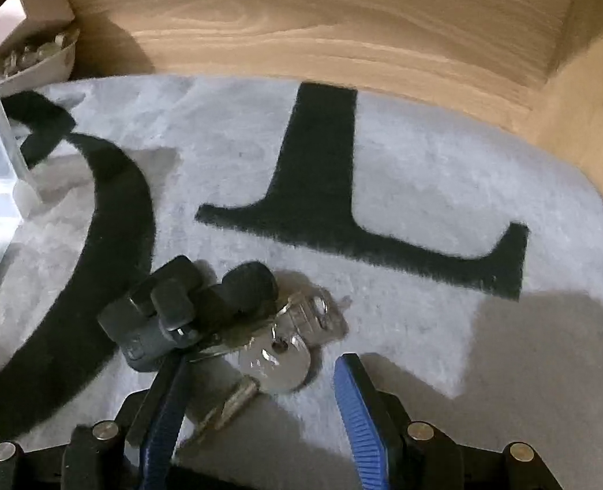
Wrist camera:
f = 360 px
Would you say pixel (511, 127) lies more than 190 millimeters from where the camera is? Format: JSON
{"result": true}
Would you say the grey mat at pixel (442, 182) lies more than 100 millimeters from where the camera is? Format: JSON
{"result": true}
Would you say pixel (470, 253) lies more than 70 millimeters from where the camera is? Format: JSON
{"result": true}
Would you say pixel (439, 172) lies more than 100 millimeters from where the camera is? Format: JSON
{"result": true}
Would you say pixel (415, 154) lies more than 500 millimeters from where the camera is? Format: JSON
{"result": false}
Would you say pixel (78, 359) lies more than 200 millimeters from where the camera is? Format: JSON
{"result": false}
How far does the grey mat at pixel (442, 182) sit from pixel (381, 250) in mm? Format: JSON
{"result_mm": 69}
